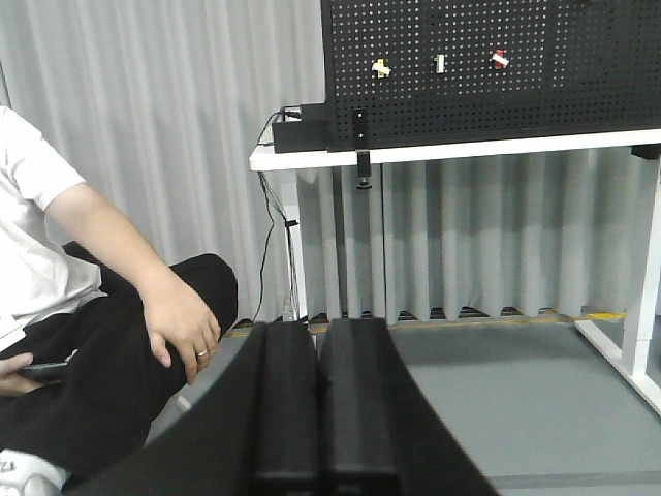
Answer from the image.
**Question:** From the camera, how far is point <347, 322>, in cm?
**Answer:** 11.0

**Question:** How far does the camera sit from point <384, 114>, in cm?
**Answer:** 112.1

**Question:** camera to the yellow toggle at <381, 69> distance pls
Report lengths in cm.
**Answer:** 108.2

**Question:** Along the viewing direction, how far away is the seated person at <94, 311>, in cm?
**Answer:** 87.7

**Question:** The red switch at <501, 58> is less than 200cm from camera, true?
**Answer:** yes

